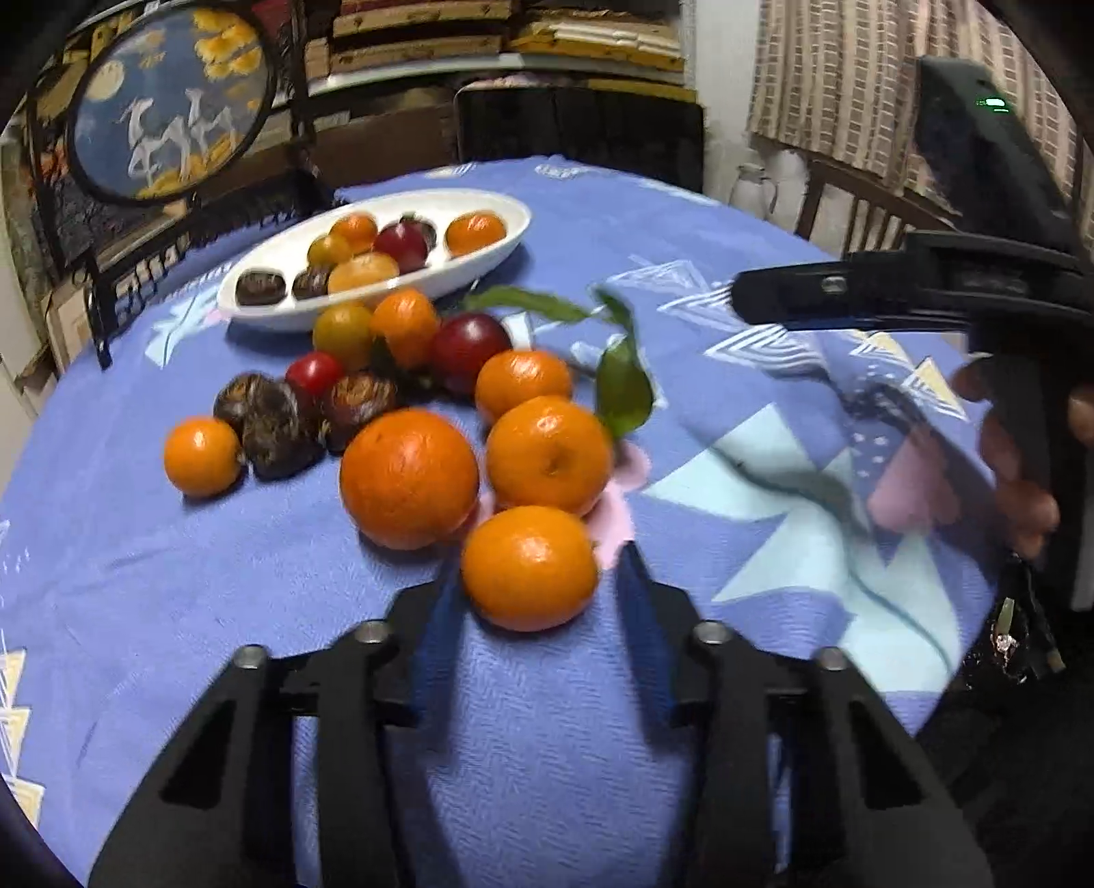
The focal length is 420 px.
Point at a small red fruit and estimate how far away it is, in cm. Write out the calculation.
Pixel: (465, 340)
Opposite edges: (437, 381), (492, 317)
Size in the image = √((492 - 437)² + (381 - 317)²) = 84 px
True size ≈ 3.7 cm
Depth = focal length · true size / size in the image = 420 · 3.7 / 84 = 18.5 cm
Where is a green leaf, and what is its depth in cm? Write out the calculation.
Pixel: (548, 307)
Opposite edges: (468, 295), (590, 312)
Size in the image = √((590 - 468)² + (312 - 295)²) = 123 px
True size ≈ 5.6 cm
Depth = focal length · true size / size in the image = 420 · 5.6 / 123 = 19.1 cm
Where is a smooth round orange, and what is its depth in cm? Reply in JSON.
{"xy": [408, 479], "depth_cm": 11.6}
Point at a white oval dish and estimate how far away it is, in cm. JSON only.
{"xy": [282, 254], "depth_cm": 30.9}
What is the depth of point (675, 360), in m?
0.213
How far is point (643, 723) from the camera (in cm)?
9.4
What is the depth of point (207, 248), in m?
0.372
